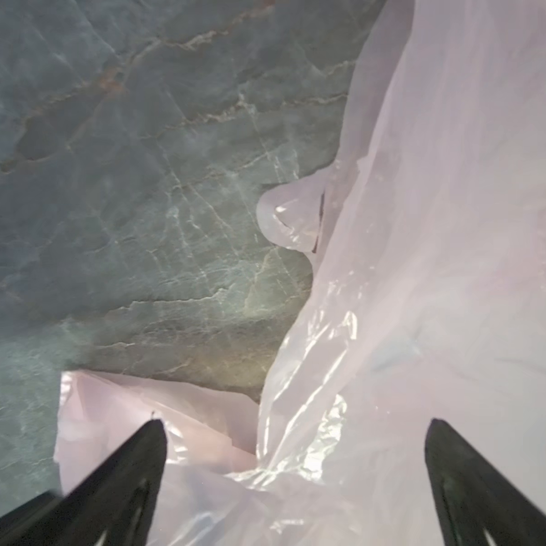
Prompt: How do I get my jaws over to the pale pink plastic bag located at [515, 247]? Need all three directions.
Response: 10.5 cm to the right, 3.1 cm up and 7.2 cm forward, gripper frame.

